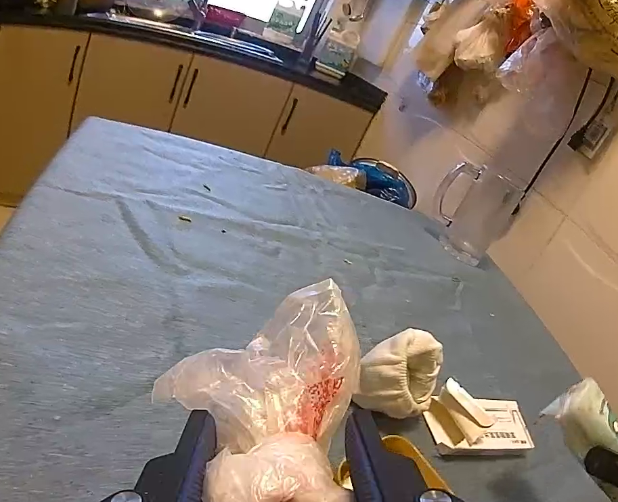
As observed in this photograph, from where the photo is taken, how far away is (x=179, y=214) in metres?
0.375

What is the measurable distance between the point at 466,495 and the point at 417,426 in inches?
2.48

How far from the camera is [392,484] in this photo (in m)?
0.080

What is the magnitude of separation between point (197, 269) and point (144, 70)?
4.024ft

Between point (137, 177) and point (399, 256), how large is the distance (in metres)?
0.326

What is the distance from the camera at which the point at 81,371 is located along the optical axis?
19.3cm

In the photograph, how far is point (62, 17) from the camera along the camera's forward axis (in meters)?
1.056

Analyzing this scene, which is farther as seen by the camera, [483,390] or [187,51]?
[187,51]

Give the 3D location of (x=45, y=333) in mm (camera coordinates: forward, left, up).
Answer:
(200, 151, -43)

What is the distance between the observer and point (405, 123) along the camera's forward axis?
1347mm

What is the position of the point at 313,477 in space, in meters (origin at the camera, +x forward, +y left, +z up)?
(0.089, -0.002, -0.054)

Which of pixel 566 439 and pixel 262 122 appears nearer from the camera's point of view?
pixel 566 439

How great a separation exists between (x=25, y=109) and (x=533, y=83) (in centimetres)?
154.1

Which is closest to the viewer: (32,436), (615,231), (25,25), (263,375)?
(263,375)

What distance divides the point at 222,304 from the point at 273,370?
0.190 metres

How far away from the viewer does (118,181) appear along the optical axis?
1.251 ft

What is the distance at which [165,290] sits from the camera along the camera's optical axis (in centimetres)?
28.0

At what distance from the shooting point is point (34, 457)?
0.139 metres

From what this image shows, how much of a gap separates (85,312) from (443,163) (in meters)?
1.089

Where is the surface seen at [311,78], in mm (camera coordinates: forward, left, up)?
(1426, -15, 632)

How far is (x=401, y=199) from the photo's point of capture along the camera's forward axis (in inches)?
41.94

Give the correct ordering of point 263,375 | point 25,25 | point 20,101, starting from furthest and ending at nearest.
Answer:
point 20,101 > point 25,25 > point 263,375

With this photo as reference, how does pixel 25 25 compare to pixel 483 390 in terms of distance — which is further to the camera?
pixel 25 25
